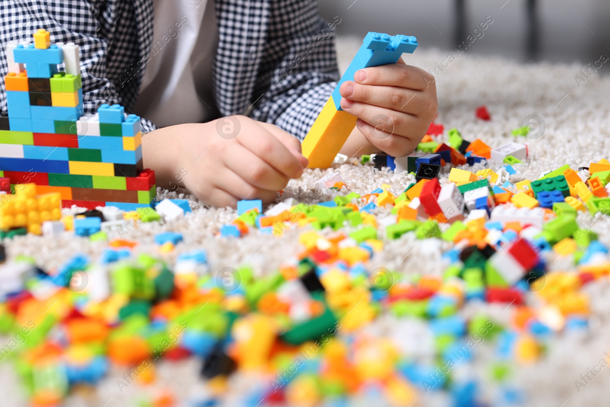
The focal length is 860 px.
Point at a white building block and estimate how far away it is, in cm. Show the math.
Position in the image: (518, 214)
Edge pixels: (492, 212), (543, 217)
Size in pixels = √((543 - 492)² + (217 - 212)²) = 51 px
Physical size ≈ 3.1 cm
Distance from the camera = focal length · physical size / size in pixels = 860 · 3.1 / 51 = 52.3 cm
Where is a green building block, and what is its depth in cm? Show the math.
Position in the image: (71, 180)
Edge pixels: (48, 179), (93, 182)
Size in pixels = √((93 - 48)² + (182 - 179)²) = 45 px
Physical size ≈ 2.8 cm
Distance from the camera = focal length · physical size / size in pixels = 860 · 2.8 / 45 = 53.5 cm
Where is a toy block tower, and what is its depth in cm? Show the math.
Position in the image: (332, 110)
Edge pixels: (309, 166), (391, 36)
Size in pixels = √((391 - 309)² + (166 - 36)²) = 154 px
Physical size ≈ 10.8 cm
Distance from the camera = focal length · physical size / size in pixels = 860 · 10.8 / 154 = 60.3 cm
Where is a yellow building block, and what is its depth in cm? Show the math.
Position in the image: (327, 135)
Edge pixels: (310, 168), (340, 110)
Size in pixels = √((340 - 310)² + (168 - 110)²) = 65 px
Physical size ≈ 4.6 cm
Distance from the camera = focal length · physical size / size in pixels = 860 · 4.6 / 65 = 60.9 cm
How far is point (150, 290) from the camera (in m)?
0.429
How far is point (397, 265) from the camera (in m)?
0.463
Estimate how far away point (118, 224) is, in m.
0.506
